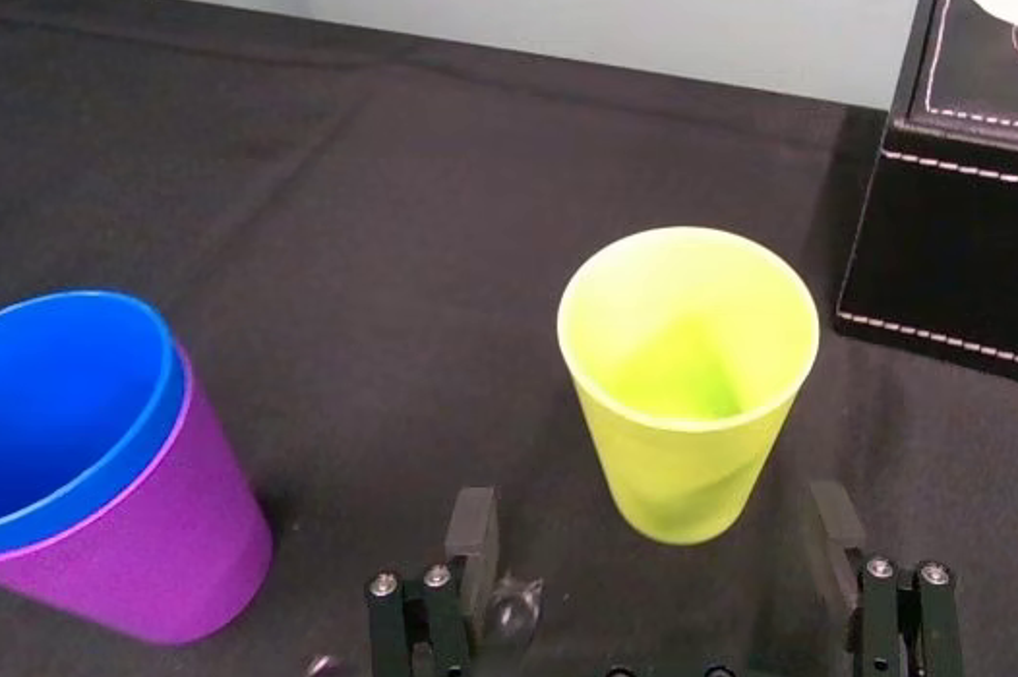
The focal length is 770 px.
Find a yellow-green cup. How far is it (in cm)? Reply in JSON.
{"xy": [686, 327], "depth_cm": 22.7}
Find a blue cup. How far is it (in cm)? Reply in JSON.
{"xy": [80, 378], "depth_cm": 20.0}
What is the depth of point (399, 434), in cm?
26.4
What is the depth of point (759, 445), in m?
0.18
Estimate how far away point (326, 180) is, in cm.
36.3
